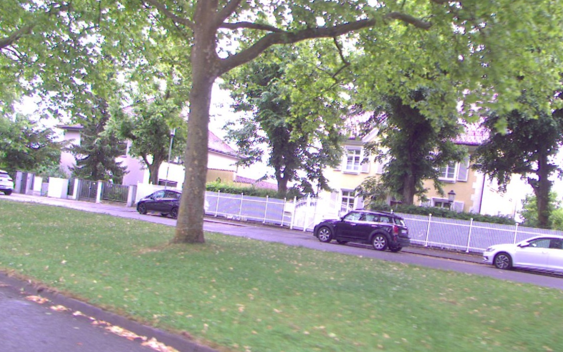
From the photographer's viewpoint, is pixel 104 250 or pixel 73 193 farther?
pixel 73 193

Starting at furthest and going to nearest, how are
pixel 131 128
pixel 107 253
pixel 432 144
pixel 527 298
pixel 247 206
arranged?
pixel 131 128, pixel 247 206, pixel 432 144, pixel 107 253, pixel 527 298

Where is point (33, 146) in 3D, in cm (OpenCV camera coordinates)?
(-2213, -229, 4930)

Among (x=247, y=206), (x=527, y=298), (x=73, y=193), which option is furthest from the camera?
(x=73, y=193)

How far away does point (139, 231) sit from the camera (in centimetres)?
1585

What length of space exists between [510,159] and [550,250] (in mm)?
10302

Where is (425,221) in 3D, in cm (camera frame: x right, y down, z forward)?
(721, 213, 2400)

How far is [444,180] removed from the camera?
32852mm

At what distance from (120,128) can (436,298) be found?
105ft

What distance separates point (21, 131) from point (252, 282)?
4580 cm

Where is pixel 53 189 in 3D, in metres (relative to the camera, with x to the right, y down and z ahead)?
(-17.40, 1.15, 41.61)

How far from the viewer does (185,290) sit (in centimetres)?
776

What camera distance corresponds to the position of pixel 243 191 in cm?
3188

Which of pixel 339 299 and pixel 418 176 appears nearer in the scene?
pixel 339 299

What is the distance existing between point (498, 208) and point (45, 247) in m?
32.3

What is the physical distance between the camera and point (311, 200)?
2822 centimetres

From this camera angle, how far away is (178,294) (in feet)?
24.6

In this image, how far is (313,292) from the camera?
26.7 ft

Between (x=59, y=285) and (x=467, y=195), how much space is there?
1134 inches

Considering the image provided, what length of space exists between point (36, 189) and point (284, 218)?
24.1m

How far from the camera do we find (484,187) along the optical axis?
31467 mm

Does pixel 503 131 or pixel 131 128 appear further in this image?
pixel 131 128

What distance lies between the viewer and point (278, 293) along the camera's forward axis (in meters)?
7.92
